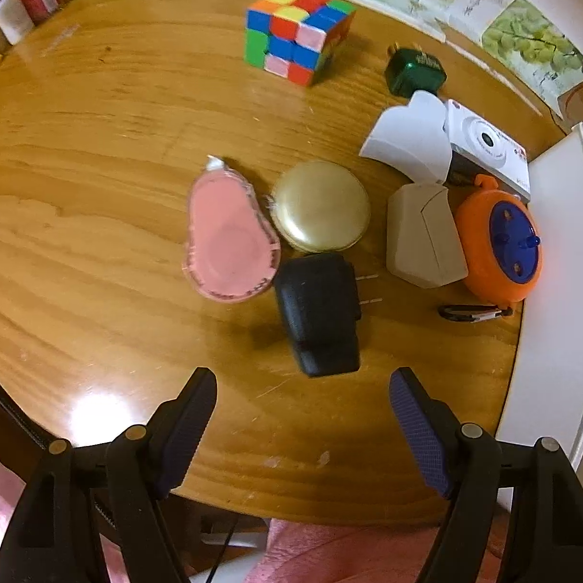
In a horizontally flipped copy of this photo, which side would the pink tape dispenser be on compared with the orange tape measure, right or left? Right
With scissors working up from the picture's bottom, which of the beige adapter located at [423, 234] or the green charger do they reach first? The beige adapter
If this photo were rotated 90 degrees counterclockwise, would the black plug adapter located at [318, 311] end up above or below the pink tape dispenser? Above
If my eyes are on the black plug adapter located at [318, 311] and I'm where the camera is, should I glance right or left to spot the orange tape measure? Right
